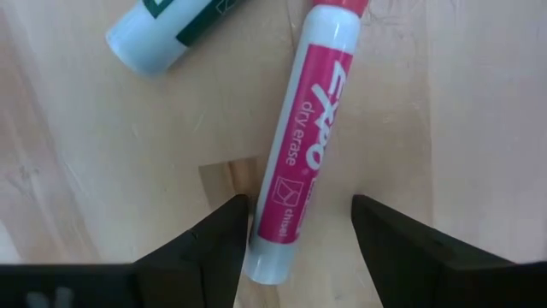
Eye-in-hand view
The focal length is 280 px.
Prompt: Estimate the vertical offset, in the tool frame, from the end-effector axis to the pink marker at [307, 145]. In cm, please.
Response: up by 2.8 centimetres

